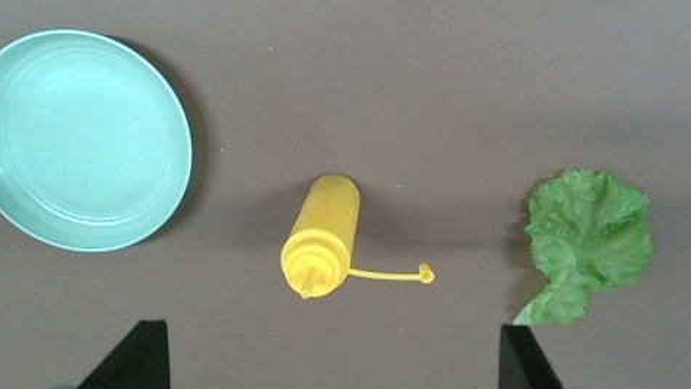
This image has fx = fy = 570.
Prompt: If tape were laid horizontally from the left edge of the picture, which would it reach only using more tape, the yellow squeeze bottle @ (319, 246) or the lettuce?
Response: The lettuce.

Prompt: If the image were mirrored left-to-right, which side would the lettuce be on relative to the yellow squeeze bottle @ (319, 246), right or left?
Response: Left.

